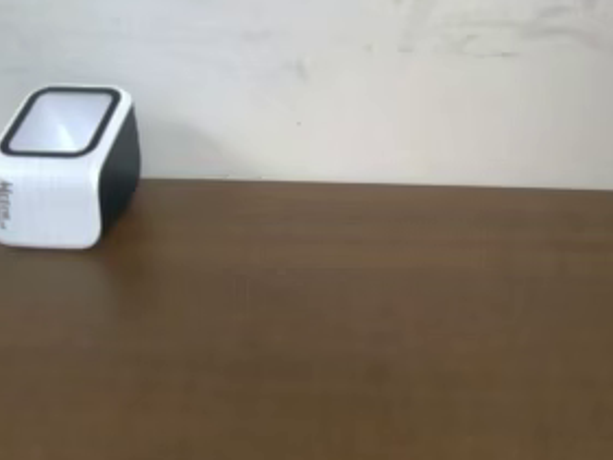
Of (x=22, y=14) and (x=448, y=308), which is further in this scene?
(x=22, y=14)

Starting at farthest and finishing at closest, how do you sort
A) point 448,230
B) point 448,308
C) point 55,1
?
point 55,1 → point 448,230 → point 448,308

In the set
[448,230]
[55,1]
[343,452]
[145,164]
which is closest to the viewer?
[343,452]

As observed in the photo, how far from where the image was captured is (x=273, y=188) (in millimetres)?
629

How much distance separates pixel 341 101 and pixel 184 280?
0.216 m

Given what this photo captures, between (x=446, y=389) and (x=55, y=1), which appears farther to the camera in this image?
(x=55, y=1)

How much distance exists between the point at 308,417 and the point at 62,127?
31.4 centimetres

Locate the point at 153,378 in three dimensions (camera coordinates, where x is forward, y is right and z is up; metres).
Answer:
(0.395, -0.084, -0.083)

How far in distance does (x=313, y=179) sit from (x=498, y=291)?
0.231m

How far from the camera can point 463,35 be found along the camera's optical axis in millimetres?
569

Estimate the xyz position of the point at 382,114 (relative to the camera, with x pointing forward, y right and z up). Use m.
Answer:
(0.606, 0.066, 0.098)

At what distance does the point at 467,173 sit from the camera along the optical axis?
0.620 meters

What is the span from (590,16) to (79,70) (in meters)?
0.422

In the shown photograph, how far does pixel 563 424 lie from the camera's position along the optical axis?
349 mm

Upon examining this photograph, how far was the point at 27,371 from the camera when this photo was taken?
404 millimetres

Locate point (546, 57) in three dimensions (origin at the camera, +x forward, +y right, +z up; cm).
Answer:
(56.7, 19.5, 13.9)

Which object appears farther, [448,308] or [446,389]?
[448,308]

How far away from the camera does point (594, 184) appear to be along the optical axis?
2.005 feet

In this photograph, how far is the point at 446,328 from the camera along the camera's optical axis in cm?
43.0

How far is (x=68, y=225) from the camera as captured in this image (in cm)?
52.3

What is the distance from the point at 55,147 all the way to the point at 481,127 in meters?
0.339

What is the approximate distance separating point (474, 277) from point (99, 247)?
0.275 meters

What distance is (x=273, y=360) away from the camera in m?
0.406
